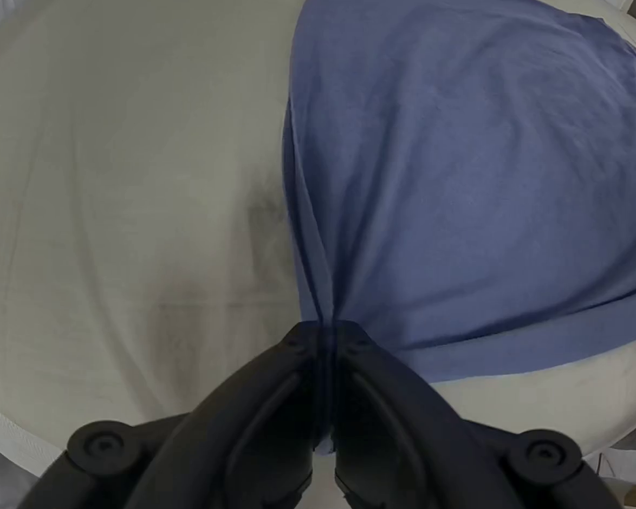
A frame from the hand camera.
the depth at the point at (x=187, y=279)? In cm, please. 14.6 cm
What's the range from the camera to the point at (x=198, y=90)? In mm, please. 189 mm
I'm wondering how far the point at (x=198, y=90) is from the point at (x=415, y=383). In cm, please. 22.0 cm
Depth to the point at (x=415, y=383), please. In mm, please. 79 mm
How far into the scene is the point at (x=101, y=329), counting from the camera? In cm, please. 13.4 cm
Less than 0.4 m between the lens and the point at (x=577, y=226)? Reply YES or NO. YES
